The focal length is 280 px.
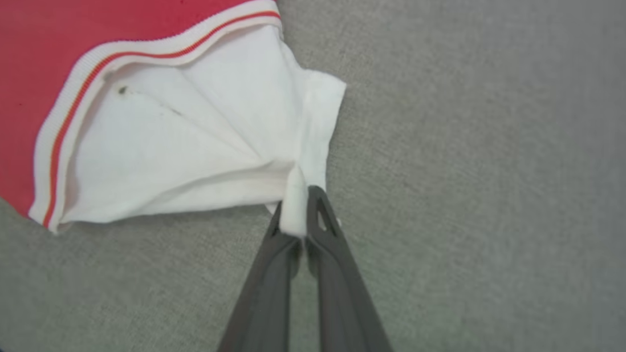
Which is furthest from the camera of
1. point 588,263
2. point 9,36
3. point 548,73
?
point 548,73

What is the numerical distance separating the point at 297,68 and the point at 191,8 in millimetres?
66

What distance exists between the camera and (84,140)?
0.422ft

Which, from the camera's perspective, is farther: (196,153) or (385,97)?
(385,97)

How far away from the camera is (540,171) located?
0.178 metres

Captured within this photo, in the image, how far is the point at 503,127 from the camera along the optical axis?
0.181 meters

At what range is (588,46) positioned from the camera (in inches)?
9.21

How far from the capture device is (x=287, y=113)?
0.140 m

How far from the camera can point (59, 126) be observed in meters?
0.126

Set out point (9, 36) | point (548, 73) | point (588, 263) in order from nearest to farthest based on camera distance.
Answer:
1. point (9, 36)
2. point (588, 263)
3. point (548, 73)

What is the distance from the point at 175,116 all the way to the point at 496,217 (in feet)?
0.601

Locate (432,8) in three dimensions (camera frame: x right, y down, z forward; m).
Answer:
(0.083, -0.117, 0.197)

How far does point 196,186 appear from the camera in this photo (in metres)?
0.136

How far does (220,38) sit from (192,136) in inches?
2.20

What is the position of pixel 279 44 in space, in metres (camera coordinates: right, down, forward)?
(-0.018, -0.070, 0.148)

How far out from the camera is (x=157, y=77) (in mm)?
140

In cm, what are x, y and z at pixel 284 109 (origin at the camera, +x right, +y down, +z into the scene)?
(-1.5, -3.3, 14.0)

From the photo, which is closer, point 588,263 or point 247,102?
point 247,102

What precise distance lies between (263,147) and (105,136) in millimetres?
78

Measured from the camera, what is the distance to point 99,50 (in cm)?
13.3

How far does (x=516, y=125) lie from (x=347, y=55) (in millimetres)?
119

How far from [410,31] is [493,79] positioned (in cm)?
6.5

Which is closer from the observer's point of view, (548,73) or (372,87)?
(372,87)
